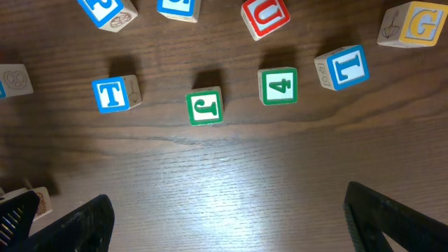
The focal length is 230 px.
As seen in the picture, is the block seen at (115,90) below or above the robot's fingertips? Above
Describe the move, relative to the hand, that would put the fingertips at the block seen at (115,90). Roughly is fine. Left by 10 centimeters, up by 1 centimeter, forward by 13 centimeters
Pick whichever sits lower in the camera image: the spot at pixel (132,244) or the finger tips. The spot at pixel (132,244)
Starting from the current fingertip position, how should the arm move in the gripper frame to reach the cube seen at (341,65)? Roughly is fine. Right by 10 centimeters, up by 4 centimeters, forward by 12 centimeters
